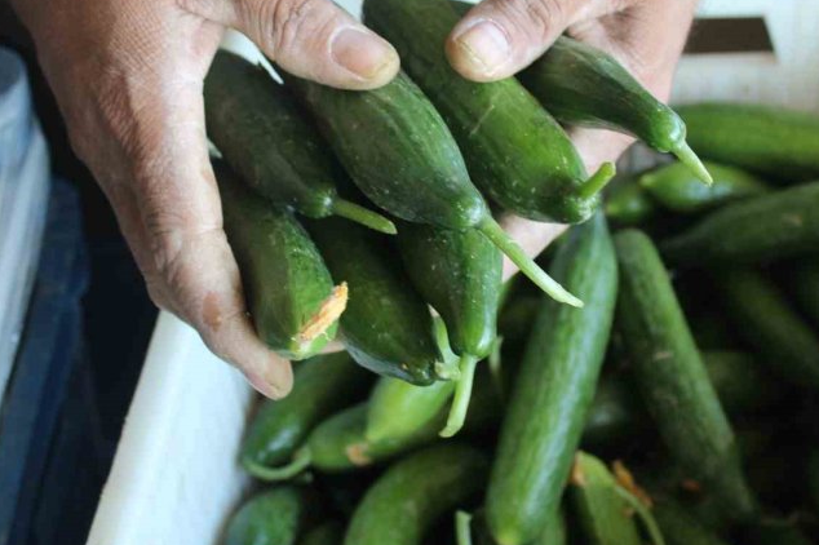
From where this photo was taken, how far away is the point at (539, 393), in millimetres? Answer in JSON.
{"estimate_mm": 728}
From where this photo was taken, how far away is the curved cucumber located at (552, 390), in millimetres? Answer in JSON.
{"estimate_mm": 727}
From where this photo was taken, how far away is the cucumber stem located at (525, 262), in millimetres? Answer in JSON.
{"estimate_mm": 553}
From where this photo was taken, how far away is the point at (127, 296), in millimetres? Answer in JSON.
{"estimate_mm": 936}
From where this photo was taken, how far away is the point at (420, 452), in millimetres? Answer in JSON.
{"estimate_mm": 754}
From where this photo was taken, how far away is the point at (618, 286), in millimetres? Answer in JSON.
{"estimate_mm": 785}
